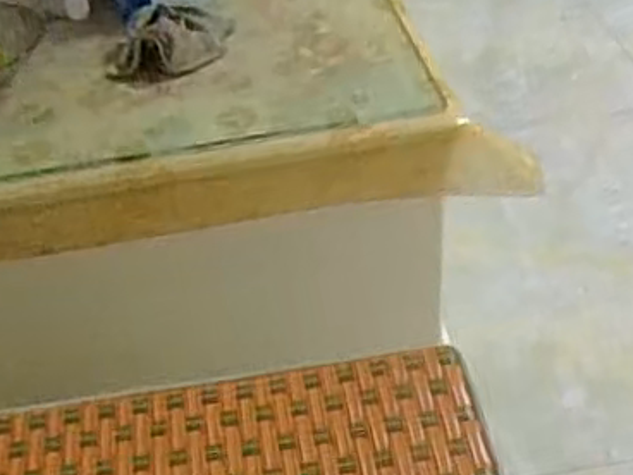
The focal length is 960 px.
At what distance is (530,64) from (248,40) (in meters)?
1.178

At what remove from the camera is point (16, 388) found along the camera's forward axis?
1295mm

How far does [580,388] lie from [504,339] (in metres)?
0.139

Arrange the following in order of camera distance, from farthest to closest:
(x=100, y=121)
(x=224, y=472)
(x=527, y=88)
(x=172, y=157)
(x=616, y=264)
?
(x=527, y=88) → (x=616, y=264) → (x=100, y=121) → (x=172, y=157) → (x=224, y=472)

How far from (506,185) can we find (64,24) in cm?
68.1

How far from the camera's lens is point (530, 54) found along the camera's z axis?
2322mm

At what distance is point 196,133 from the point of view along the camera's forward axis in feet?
3.735

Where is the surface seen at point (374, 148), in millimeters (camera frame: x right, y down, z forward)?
(65, -100, 1093)

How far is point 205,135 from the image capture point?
1130mm

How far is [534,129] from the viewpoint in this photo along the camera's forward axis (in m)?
2.115

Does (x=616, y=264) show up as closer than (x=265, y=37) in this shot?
No

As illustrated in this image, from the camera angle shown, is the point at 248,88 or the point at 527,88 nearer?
the point at 248,88

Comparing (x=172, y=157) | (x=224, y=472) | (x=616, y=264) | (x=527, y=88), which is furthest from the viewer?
(x=527, y=88)

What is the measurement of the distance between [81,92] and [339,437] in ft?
2.171

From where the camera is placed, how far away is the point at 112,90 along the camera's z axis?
1.221 metres

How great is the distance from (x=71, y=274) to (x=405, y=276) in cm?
46.2

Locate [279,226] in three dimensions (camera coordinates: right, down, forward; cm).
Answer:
(-5.2, -1.6, 135.9)

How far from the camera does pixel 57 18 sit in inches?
53.96

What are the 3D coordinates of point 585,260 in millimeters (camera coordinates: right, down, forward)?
(461, 40, 1664)

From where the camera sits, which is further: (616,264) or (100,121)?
(616,264)

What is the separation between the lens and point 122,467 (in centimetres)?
78.3

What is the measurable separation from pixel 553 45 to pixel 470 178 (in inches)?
51.68

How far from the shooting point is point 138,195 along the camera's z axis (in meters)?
1.087
